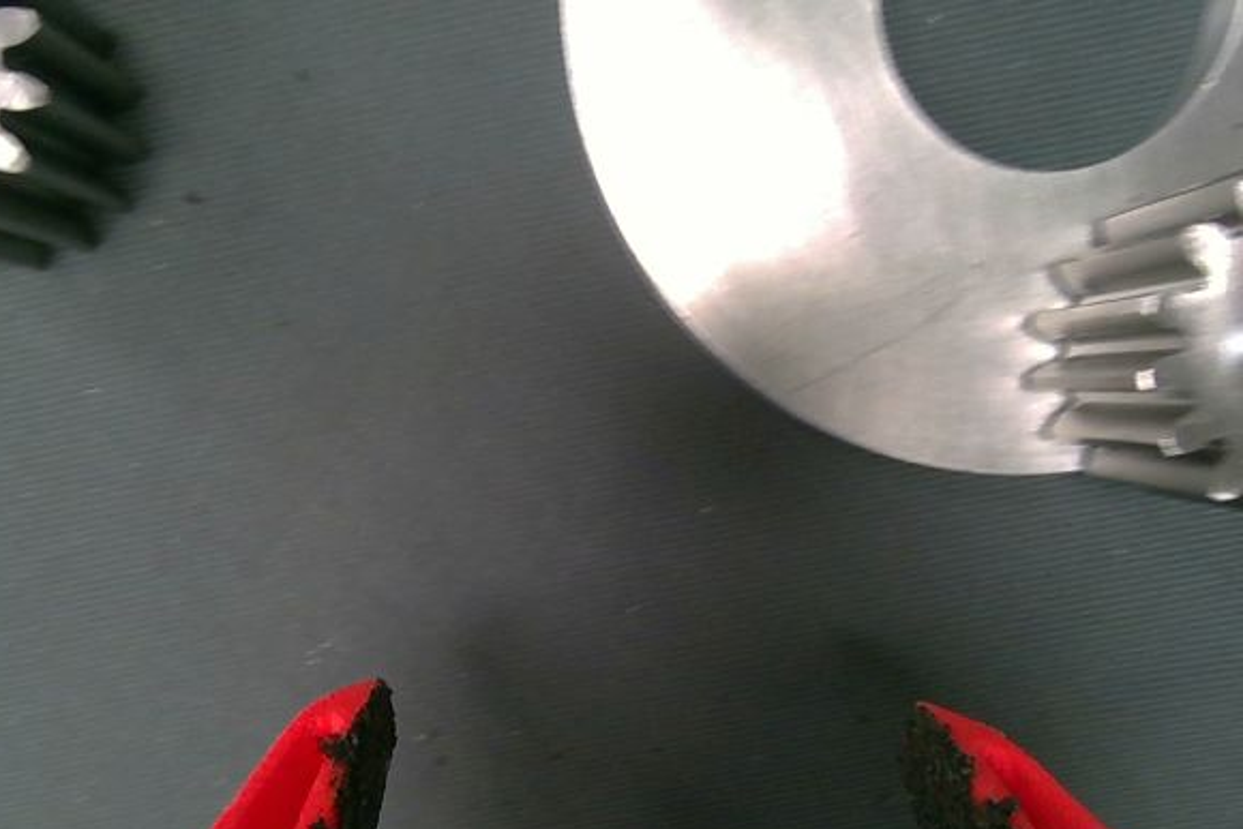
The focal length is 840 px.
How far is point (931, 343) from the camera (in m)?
0.12
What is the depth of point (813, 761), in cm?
13.5
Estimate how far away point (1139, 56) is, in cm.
11.7
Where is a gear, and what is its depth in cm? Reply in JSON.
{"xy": [1145, 369], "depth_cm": 10.5}
